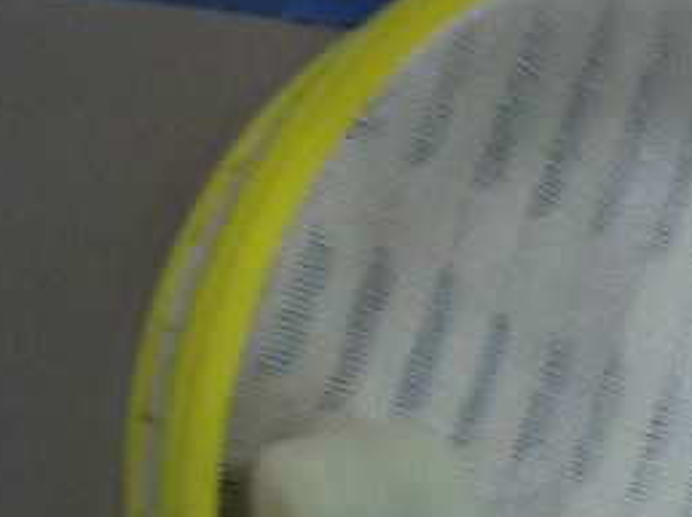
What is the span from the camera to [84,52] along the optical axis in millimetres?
254

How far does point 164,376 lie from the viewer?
0.732 ft

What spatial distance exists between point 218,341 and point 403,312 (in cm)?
5.8

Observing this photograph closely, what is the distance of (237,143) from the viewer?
0.860 ft

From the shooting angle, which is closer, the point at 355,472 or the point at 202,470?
the point at 202,470

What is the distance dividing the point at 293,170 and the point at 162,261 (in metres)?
0.068

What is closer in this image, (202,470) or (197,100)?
(202,470)

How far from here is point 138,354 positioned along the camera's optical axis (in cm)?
24.9

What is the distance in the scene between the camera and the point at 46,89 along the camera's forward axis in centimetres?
25.2

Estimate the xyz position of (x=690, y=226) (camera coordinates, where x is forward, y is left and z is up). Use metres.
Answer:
(0.261, -0.074, 0.007)

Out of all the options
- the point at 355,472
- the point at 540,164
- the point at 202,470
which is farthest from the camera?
the point at 540,164

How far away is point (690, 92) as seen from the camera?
0.836 feet

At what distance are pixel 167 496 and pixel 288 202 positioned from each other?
5.0cm

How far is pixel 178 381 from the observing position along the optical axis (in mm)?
199

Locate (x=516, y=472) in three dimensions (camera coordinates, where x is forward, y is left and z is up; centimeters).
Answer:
(24.9, -3.5, -4.4)

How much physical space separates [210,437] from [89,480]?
0.226 ft

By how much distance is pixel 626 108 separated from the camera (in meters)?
0.251

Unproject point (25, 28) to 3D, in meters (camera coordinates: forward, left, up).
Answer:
(0.251, 0.062, 0.045)

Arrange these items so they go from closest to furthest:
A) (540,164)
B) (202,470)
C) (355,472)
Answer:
(202,470), (355,472), (540,164)

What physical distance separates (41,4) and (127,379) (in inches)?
3.00

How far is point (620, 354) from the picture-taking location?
25.7cm

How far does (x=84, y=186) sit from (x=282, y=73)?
47 millimetres
